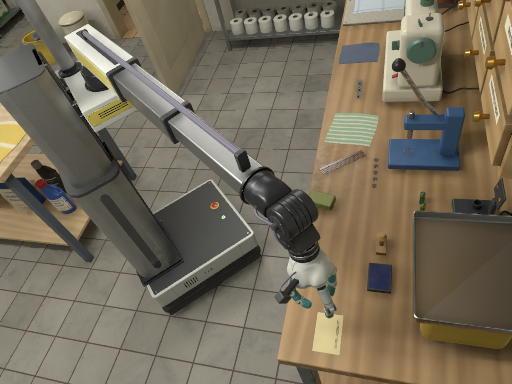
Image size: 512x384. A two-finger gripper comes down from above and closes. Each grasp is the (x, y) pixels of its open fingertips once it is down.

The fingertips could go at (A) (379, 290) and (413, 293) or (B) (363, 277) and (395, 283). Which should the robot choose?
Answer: B

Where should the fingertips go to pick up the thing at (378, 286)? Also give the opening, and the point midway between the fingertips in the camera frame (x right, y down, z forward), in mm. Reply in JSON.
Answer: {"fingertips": [[363, 275], [396, 279]], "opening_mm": 84, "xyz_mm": [329, 227, 1080]}

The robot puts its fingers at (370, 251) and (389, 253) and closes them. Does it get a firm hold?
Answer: No

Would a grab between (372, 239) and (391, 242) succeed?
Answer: Yes

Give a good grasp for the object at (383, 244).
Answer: [[372, 241], [390, 242]]

